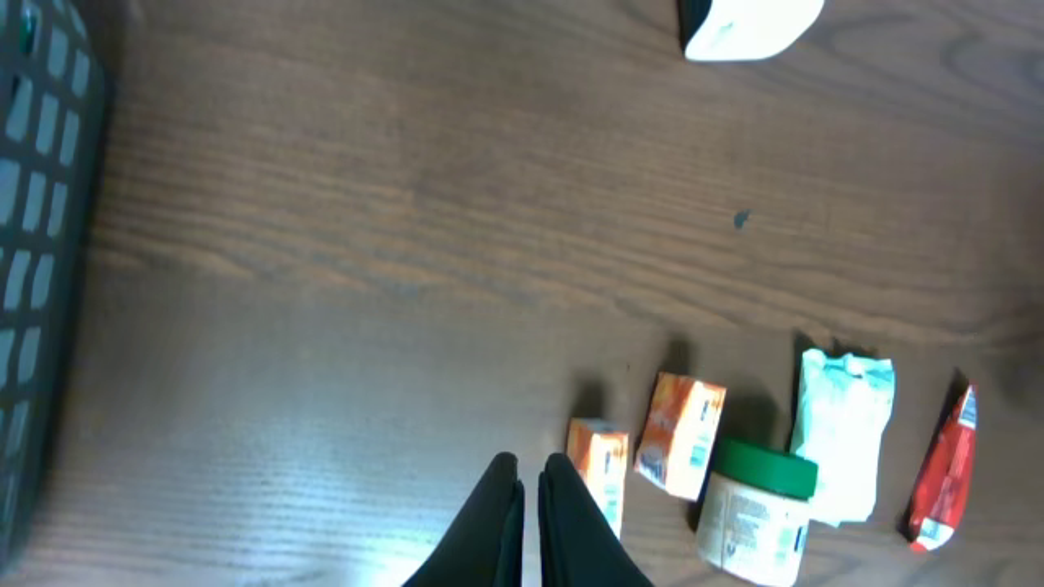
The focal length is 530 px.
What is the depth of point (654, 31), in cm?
39.9
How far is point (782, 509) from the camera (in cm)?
33.8
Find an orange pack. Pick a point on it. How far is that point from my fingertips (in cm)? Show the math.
Where the fingertips would meet: pixel (520, 481), depth ~ 9.5 cm
Orange pack: pixel (672, 457), depth ~ 33.8 cm
Forward = object depth - fingertip depth = 33.8 - 9.5 = 24.3 cm
Right of the fingertips ~ 9.5 cm
Down from the fingertips ~ 7.1 cm
Total distance = sqrt(forward**2 + right**2 + down**2) = sqrt(24.3**2 + 9.5**2 + 7.1**2) = 27.0 cm
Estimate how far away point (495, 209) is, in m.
0.366
